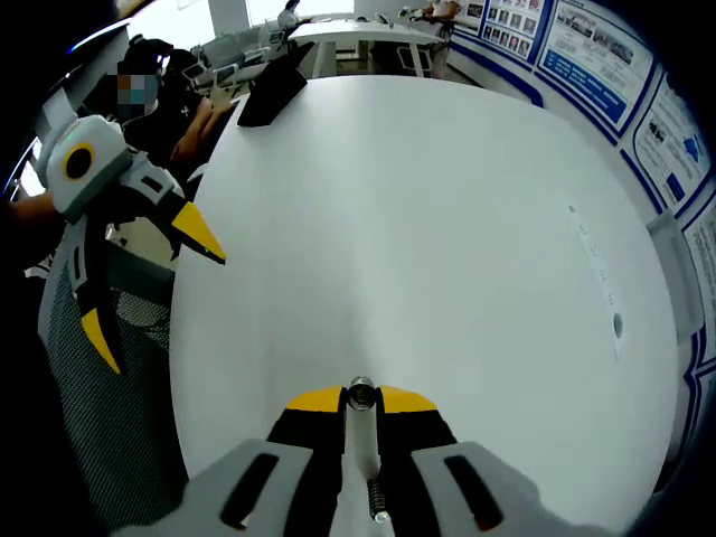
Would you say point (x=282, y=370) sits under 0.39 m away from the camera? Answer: Yes
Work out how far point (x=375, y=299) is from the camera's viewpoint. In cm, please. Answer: About 20.4 cm
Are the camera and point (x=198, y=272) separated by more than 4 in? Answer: Yes
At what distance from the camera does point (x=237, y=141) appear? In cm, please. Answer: About 30.6 cm
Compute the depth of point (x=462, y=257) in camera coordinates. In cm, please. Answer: About 22.3 cm
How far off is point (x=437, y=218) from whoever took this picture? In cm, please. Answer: About 24.1 cm
